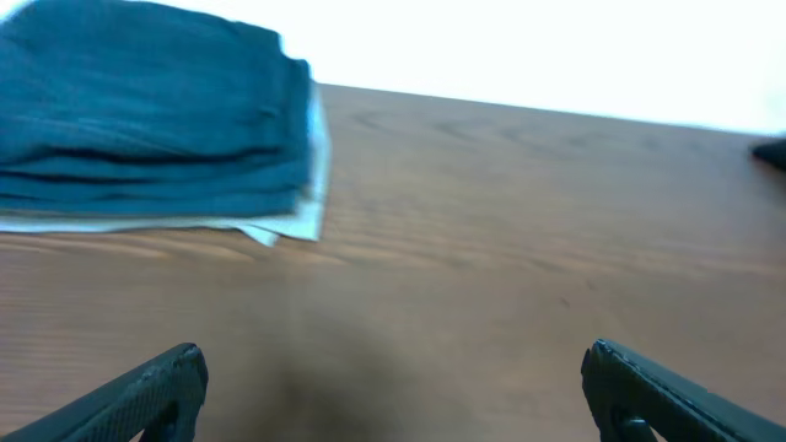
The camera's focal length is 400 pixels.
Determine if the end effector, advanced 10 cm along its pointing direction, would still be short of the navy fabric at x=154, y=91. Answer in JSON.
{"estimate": true}

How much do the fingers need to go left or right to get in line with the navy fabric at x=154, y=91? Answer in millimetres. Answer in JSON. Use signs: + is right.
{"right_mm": -197}

